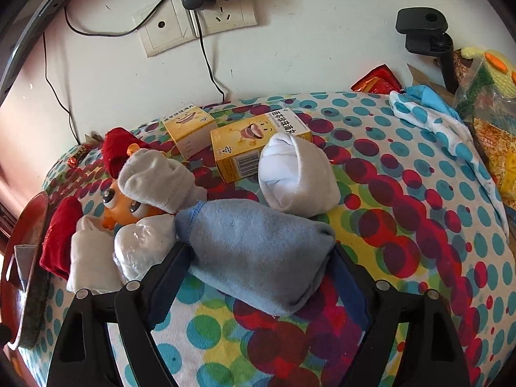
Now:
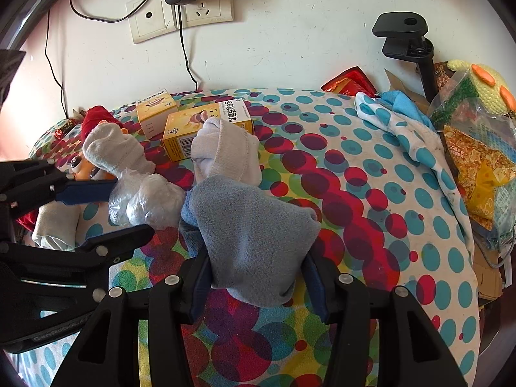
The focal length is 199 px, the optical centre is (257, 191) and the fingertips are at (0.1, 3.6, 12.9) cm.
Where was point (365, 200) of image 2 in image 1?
[425, 201]
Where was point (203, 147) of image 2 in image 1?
[278, 167]
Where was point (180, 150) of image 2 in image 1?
[236, 170]
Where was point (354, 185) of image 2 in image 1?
[413, 188]
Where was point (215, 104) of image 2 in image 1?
[260, 115]
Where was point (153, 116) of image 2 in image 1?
[190, 134]
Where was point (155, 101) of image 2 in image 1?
[186, 117]
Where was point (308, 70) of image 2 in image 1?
[337, 72]
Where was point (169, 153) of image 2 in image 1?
[223, 175]
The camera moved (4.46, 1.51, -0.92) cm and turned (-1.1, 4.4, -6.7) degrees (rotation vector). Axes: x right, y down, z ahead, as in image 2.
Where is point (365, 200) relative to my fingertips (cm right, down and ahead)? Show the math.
Match in image 1: (425, 201)
Lens distortion: too large to triangulate
Depth by eye ≈ 14.6 cm
Right of the camera ≈ 8.9 cm
Down from the camera ≈ 0.7 cm
From the fingertips = (right, down, depth) − fingertips = (8.9, 0.7, 14.6) − (0.1, 3.6, 12.9) = (8.8, -2.9, 1.7) cm
Between the fingers? no
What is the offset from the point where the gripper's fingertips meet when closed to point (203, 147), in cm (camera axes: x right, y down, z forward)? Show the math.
Match in image 1: (278, 167)
Lens distortion: small
Corrected for the turn = (278, 167) rotated by (1.1, -4.4, 6.7) degrees = (266, 165)
Shift in x = 266 − 203 = 63 px
Pixels from centre = 266 − 257 = 9 px
Depth = (focal length × move right − pixels from centre × move ahead) / shift = (199 × 4.46 − 9 × (-0.92)) / 63 = (887.54 − (-8.28)) / 63 = 895.82 / 63 = 14.2 cm
Right of the camera ≈ -4.0 cm
Down from the camera ≈ -3.3 cm
From the fingertips = (right, down, depth) − fingertips = (-4.0, -3.3, 14.2) − (0.1, 3.6, 12.9) = (-4.1, -6.9, 1.3) cm
Between the fingers? no
